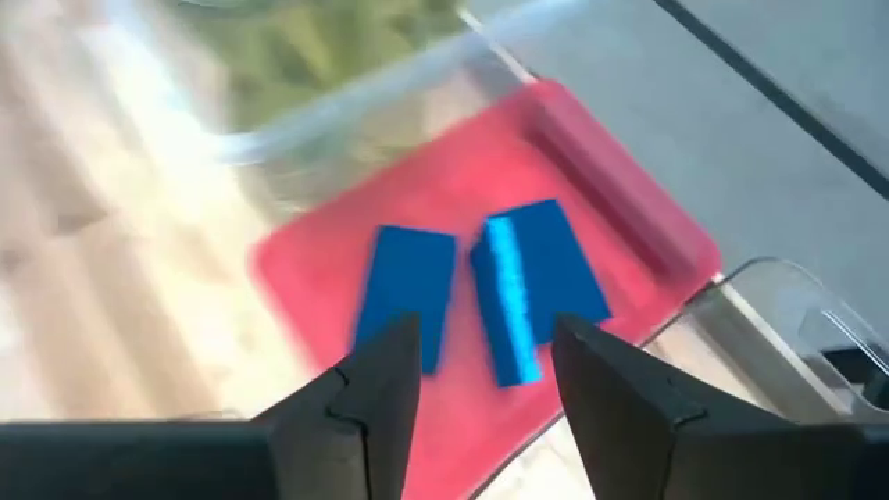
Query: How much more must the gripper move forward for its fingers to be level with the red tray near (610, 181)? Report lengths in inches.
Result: 10.0 inches
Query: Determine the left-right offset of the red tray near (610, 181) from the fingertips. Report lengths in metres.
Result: right 0.117 metres
